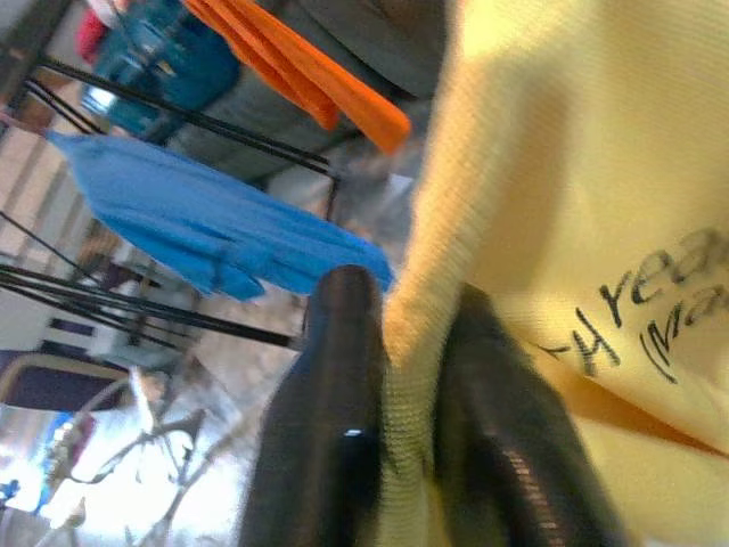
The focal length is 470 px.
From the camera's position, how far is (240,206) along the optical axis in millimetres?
805

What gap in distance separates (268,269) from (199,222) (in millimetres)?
120

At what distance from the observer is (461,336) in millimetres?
66

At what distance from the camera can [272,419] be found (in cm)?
5.8

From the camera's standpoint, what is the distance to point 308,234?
2.802ft

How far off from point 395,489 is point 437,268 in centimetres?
3.1

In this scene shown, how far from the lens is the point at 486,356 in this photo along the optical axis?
6.2 centimetres

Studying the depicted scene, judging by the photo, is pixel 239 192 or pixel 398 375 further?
pixel 239 192

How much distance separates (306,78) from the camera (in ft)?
2.888

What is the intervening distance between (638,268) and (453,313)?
0.079 m

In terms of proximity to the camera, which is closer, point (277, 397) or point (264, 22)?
point (277, 397)

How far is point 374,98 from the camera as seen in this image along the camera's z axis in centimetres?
86.7

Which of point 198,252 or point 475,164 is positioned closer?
point 475,164

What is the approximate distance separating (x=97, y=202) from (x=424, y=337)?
0.601 meters

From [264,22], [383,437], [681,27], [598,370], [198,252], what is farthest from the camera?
[264,22]

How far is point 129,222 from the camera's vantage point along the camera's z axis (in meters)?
0.557

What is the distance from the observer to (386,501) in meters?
0.061

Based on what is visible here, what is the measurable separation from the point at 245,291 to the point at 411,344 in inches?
24.10

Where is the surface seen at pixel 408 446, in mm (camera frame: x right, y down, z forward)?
(6, 24, 63)

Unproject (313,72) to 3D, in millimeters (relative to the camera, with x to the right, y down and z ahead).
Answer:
(-98, -368, 840)

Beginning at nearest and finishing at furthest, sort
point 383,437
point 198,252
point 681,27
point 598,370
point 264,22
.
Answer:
point 383,437, point 681,27, point 598,370, point 198,252, point 264,22

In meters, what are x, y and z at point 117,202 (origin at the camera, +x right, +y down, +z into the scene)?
(-0.318, -0.091, 0.584)

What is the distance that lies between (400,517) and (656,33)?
0.093 metres
